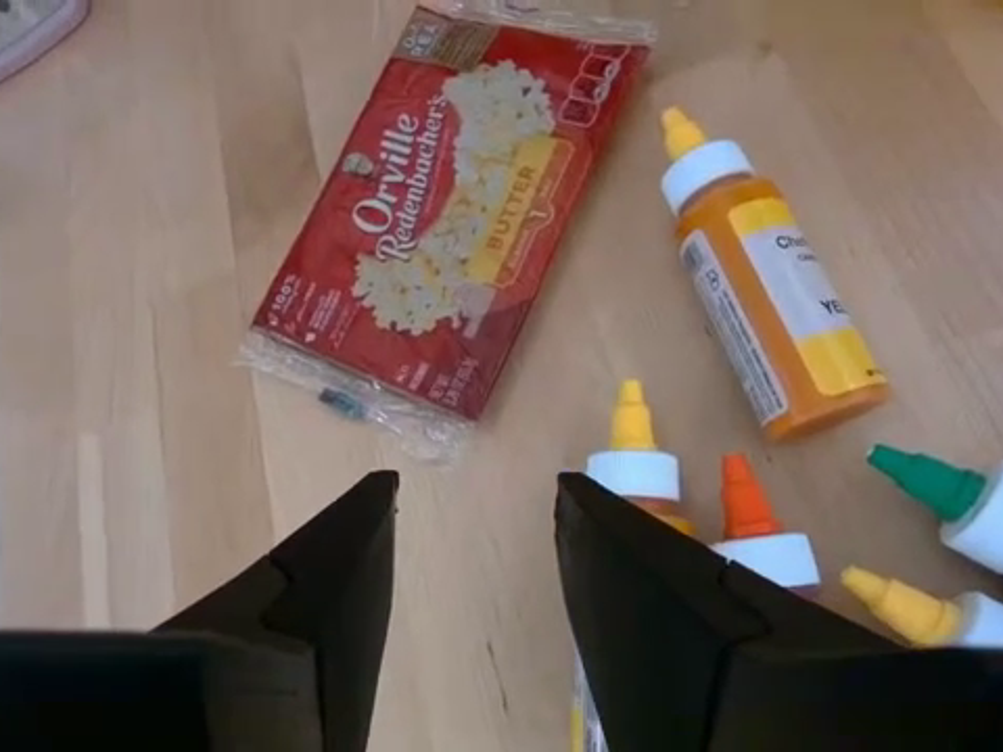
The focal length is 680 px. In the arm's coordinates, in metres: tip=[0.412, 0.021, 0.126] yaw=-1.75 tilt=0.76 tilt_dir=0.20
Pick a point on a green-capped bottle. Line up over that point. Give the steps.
Green-capped bottle: at (989, 502)
Where the gripper would land: (573, 565)
Error right in the picture ≈ 0.109 m
Error up in the picture ≈ 0.011 m
Picture right, in the arm's axes = (cos(yaw), sin(yaw)) = (cos(-1.75), sin(-1.75)) = (-0.178, -0.984)
Picture up, in the arm's axes = (-sin(yaw), cos(yaw)) = (0.984, -0.178)
Move = error right · picture right + error up · picture up = 0.109 · (-0.178, -0.984) + 0.011 · (0.984, -0.178) = (-0.009, -0.109) m
Target = tip + move = (0.412, 0.021) + (-0.009, -0.109) = (0.403, -0.088) m
Length of the move = √((-0.009)² + (-0.109)²) = 0.109 m
Lined up before moving (within 0.02 m)? 0.109 ≥ 0.02, so no
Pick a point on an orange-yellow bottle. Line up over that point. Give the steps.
Orange-yellow bottle: at (772, 303)
Where the gripper would land: (573, 565)
Error right in the picture ≈ 0.067 m
Error up in the picture ≈ 0.069 m
Picture right, in the arm's axes = (cos(yaw), sin(yaw)) = (cos(-1.75), sin(-1.75)) = (-0.178, -0.984)
Picture up, in the arm's axes = (-sin(yaw), cos(yaw)) = (0.984, -0.178)
Move = error right · picture right + error up · picture up = 0.067 · (-0.178, -0.984) + 0.069 · (0.984, -0.178) = (0.056, -0.078) m
Target = tip + move = (0.412, 0.021) + (0.056, -0.078) = (0.468, -0.057) m
Length of the move = √(0.056² + (-0.078)²) = 0.096 m
Lined up before moving (within 0.02 m)? 0.096 ≥ 0.02, so no
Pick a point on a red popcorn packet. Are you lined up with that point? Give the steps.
Red popcorn packet: at (446, 220)
Where the gripper would land: (573, 565)
Error right in the picture ≈ -0.036 m
Error up in the picture ≈ 0.131 m
Picture right, in the arm's axes = (cos(yaw), sin(yaw)) = (cos(-1.75), sin(-1.75)) = (-0.178, -0.984)
Picture up, in the arm's axes = (-sin(yaw), cos(yaw)) = (0.984, -0.178)
Move = error right · picture right + error up · picture up = -0.036 · (-0.178, -0.984) + 0.131 · (0.984, -0.178) = (0.135, 0.012) m
Target = tip + move = (0.412, 0.021) + (0.135, 0.012) = (0.547, 0.033) m
Length of the move = √(0.135² + 0.012²) = 0.136 m
Lined up (within 0.02 m)? 0.136 ≥ 0.02, so no
